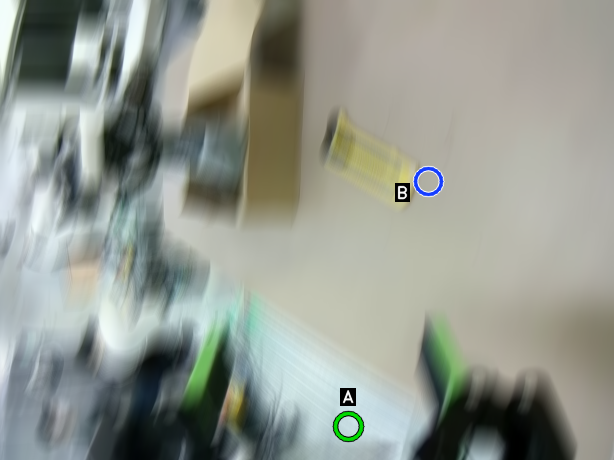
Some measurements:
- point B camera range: 328 mm
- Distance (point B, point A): 547 mm
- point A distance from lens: 650 mm
